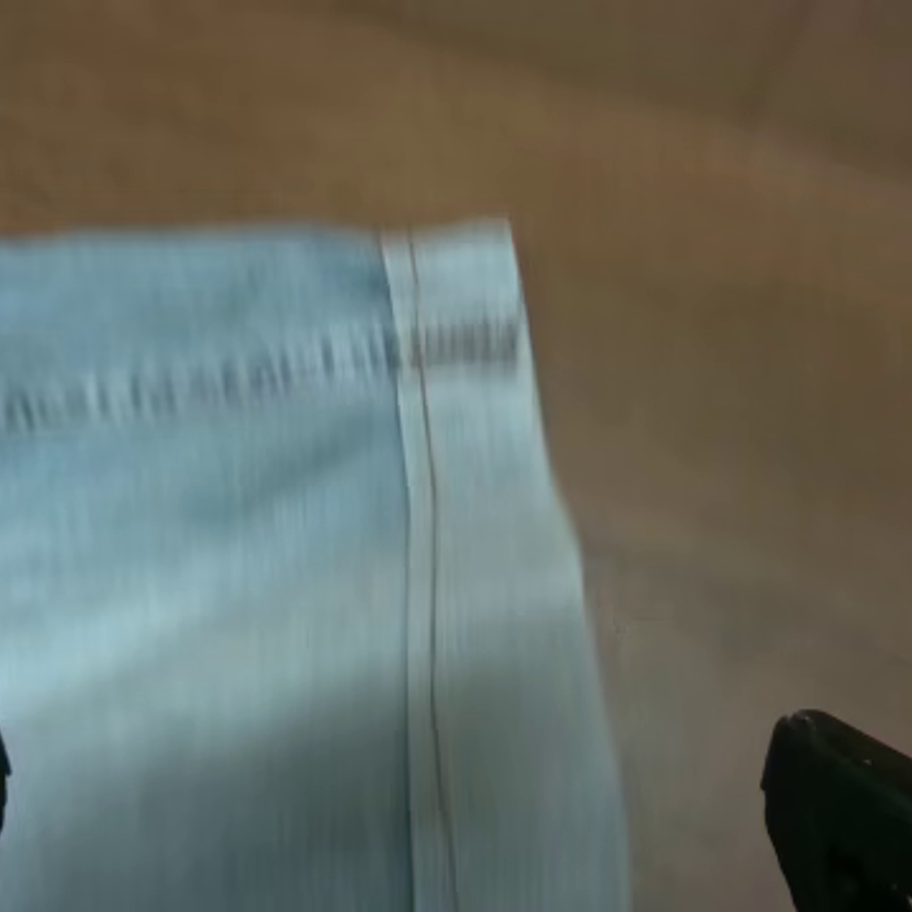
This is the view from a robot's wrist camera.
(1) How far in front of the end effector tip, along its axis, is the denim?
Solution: 127 mm.
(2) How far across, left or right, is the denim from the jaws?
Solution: Left: 79 mm.
